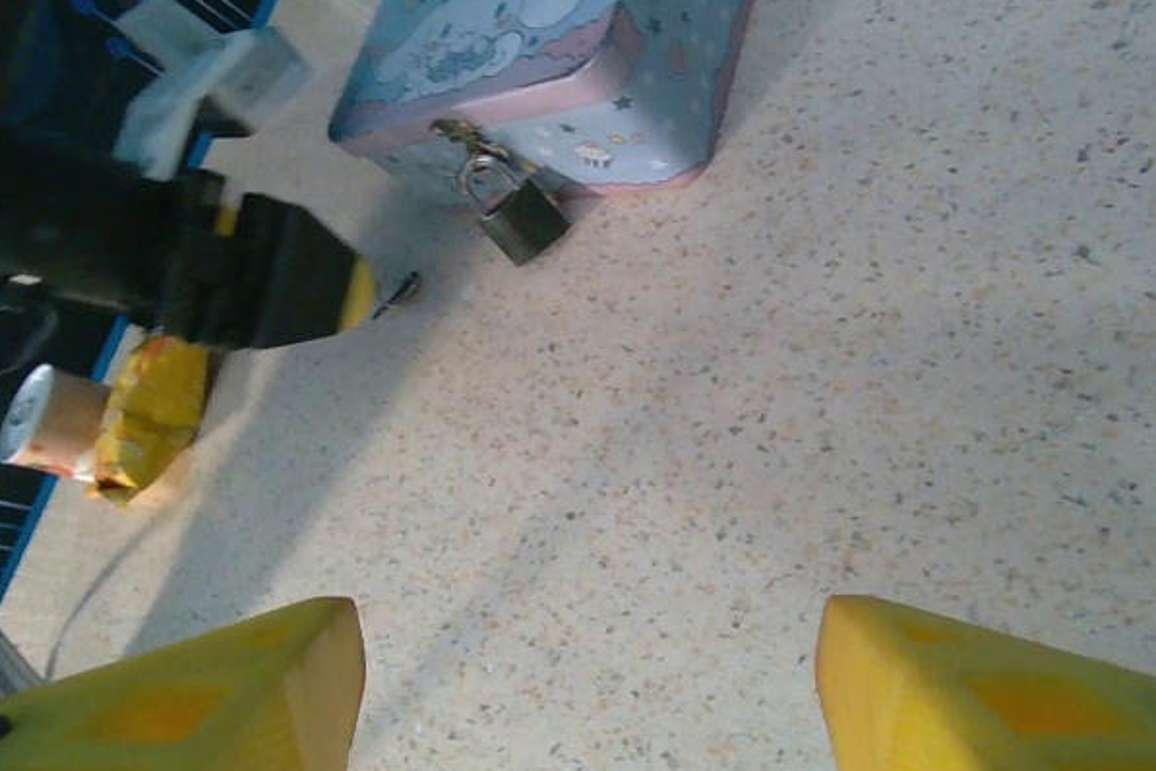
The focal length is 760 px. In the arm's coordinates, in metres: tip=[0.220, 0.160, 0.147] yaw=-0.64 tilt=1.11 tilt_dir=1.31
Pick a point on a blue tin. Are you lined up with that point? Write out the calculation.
Blue tin: pixel (556, 18)
Spot straight below the gripper: (922, 711)
Gap right in the image ≈ -0.055 m
Gap up in the image ≈ 0.226 m
Image right, in the arm's axes = (cos(yaw), sin(yaw)) = (cos(-0.64), sin(-0.64)) = (0.802, -0.597)
Image up, in the arm's axes = (-sin(yaw), cos(yaw)) = (0.597, 0.802)
Move = gap right × image right + gap up × image up = -0.055 × (0.802, -0.597) + 0.226 × (0.597, 0.802) = (0.091, 0.214) m
Target = tip + move = (0.220, 0.160) + (0.091, 0.214) = (0.311, 0.374) m
Distance to move = √(0.091² + 0.214²) = 0.233 m
Lined up (within 0.02 m)? 0.233 ≥ 0.02, so no
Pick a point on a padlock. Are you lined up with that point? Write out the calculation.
Padlock: pixel (517, 212)
Spot straight below the gripper: (922, 711)
Gap right in the image ≈ -0.116 m
Gap up in the image ≈ 0.201 m
Image right, in the arm's axes = (cos(yaw), sin(yaw)) = (cos(-0.64), sin(-0.64)) = (0.802, -0.597)
Image up, in the arm's axes = (-sin(yaw), cos(yaw)) = (0.597, 0.802)
Move = gap right × image right + gap up × image up = -0.116 × (0.802, -0.597) + 0.201 × (0.597, 0.802) = (0.027, 0.230) m
Target = tip + move = (0.220, 0.160) + (0.027, 0.230) = (0.247, 0.390) m
Distance to move = √(0.027² + 0.230²) = 0.232 m
Lined up (within 0.02 m)? 0.232 ≥ 0.02, so no
